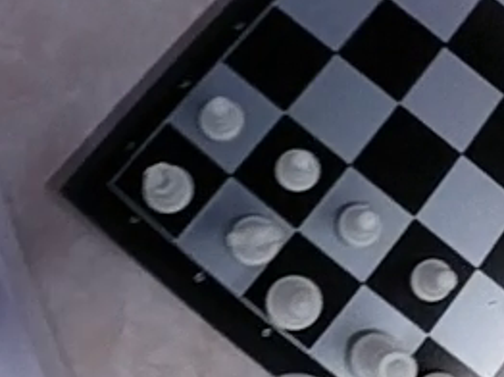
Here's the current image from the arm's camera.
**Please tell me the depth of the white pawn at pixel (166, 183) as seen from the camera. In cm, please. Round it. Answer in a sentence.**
The range from the camera to the white pawn at pixel (166, 183) is 24cm.

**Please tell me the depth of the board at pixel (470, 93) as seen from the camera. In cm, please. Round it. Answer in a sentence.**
The range from the camera to the board at pixel (470, 93) is 27cm.

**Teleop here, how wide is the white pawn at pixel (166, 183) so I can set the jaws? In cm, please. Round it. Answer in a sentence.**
From the image, the width of the white pawn at pixel (166, 183) is estimated at 2cm.

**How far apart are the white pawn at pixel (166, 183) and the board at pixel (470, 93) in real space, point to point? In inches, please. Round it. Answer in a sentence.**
The segment joining the white pawn at pixel (166, 183) and the board at pixel (470, 93) has a length of 5in.

